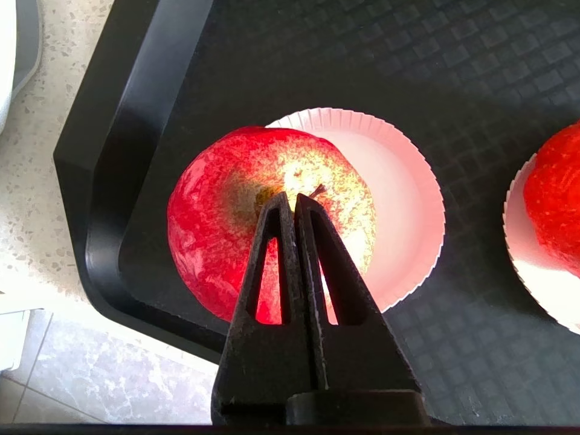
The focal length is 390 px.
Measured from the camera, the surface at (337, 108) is 0.214 m away.
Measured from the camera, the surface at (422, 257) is 0.203 m away.
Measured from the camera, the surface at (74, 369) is 1.080 m away.
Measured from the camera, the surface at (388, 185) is 0.214 m away.
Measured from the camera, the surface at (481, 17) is 0.229 m away.
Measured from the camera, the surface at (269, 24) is 0.235 m away.
